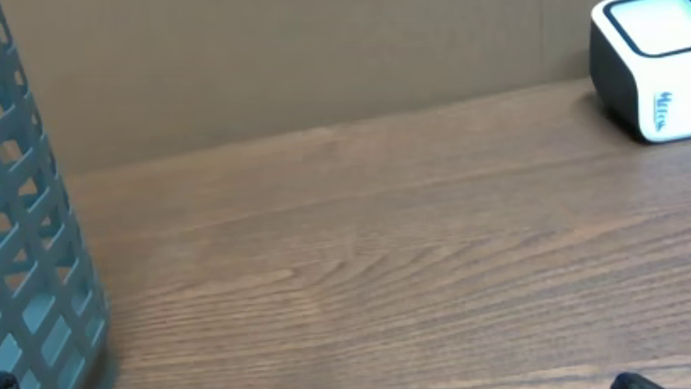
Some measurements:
<question>Is the separation between the surface at <287, 77> and the camera under 1.6 m?</question>
<answer>Yes.</answer>
<question>Work out whether the surface at <342, 150> or the surface at <474, 165> is the more distant one. Answer in a sentence.</question>
<answer>Out of the surface at <342, 150> and the surface at <474, 165>, the one further from the camera is the surface at <342, 150>.</answer>
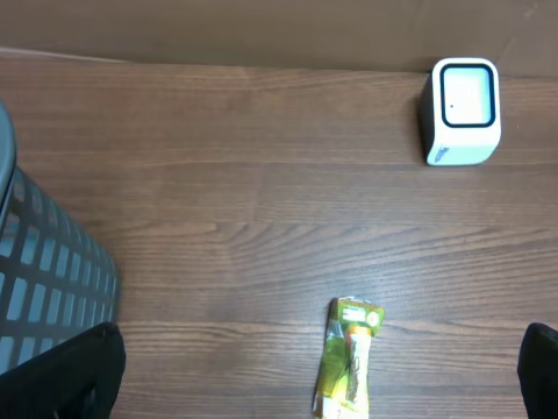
<question>Is the separation between the surface at <544, 340> and the camera under 0.1 m?</question>
<answer>Yes.</answer>
<question>Work out whether the surface at <455, 36> or the surface at <102, 58> is the more distant one. Answer in a sentence.</question>
<answer>Out of the surface at <455, 36> and the surface at <102, 58>, the one further from the camera is the surface at <102, 58>.</answer>
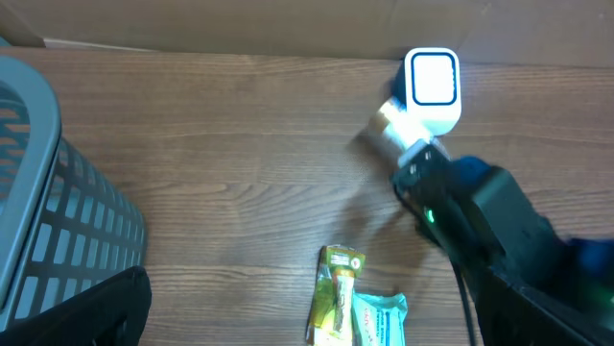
<question>Is the separation between the surface at <268, 25> and the camera under 0.7 m?</question>
<answer>Yes.</answer>
<question>Work out whether the surface at <115, 253> or the surface at <25, 229> is the more distant one. Answer in a sentence.</question>
<answer>Out of the surface at <115, 253> and the surface at <25, 229>, the one further from the camera is the surface at <115, 253>.</answer>
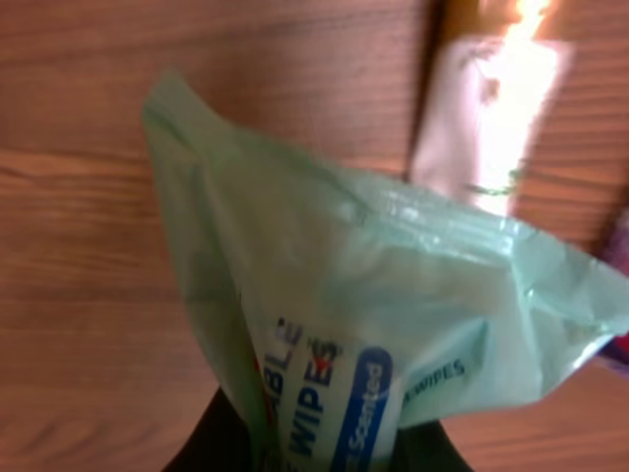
<question>Is the separation between the surface at <229, 442> and the camera under 0.02 m?</question>
<answer>No.</answer>
<question>Work out whether the surface at <426, 91> or the surface at <488, 20> is the more distant one. Answer in a sentence.</question>
<answer>Out of the surface at <426, 91> and the surface at <488, 20>, the one further from the camera is the surface at <426, 91>.</answer>
